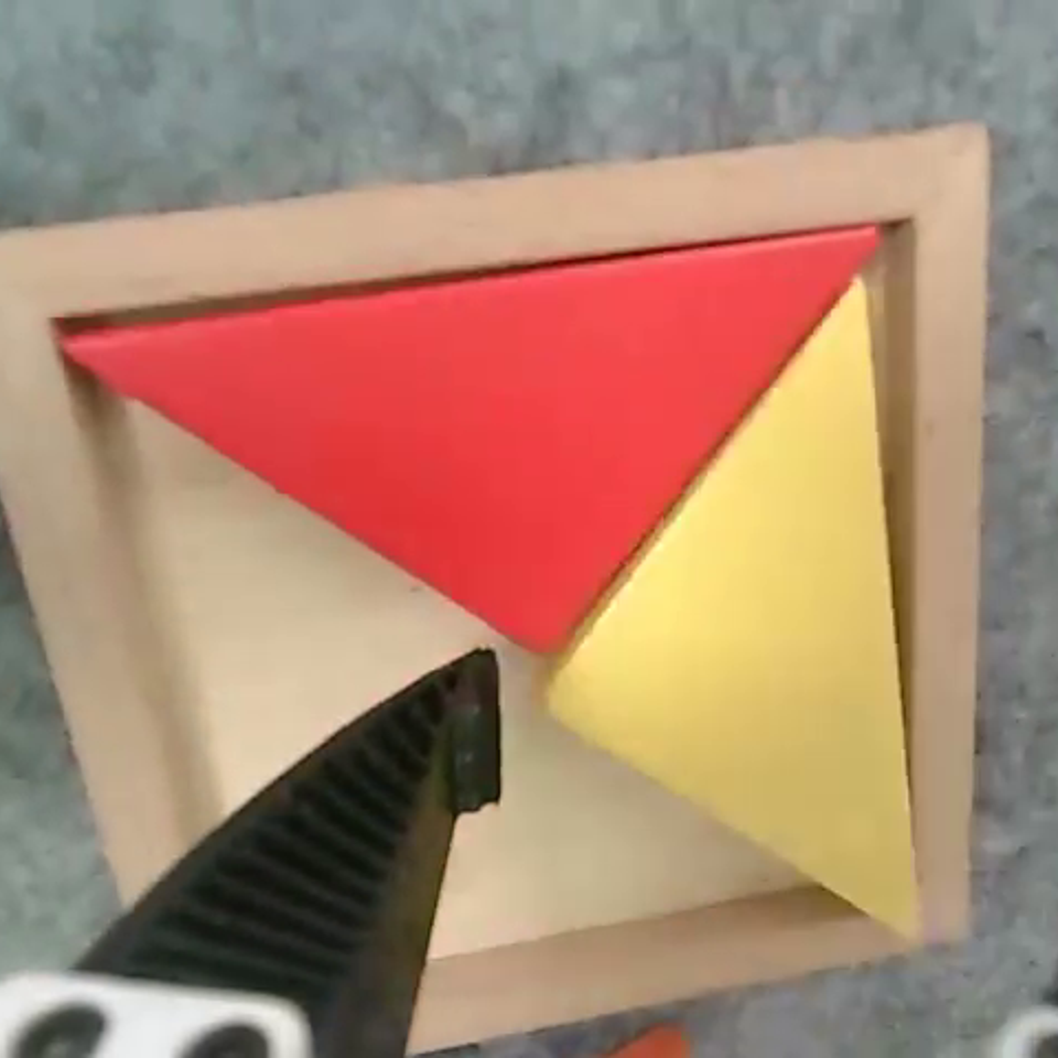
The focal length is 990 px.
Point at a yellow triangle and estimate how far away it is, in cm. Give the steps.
Location: (757, 660)
Endpoints: (581, 633), (891, 607)
Apparent span = sqrt((891 - 581)^2 + (633 - 607)^2) = 311 px
Actual span: about 4.3 cm
Distance from the camera = focal length * actual span / apparent span = 990 * 4.3 / 311 = 13.7 cm
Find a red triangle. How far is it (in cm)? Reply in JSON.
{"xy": [494, 428], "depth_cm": 12.0}
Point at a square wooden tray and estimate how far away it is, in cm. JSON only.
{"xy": [62, 574], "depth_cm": 11.8}
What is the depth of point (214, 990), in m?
0.08
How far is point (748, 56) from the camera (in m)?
0.12
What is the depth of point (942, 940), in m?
0.16
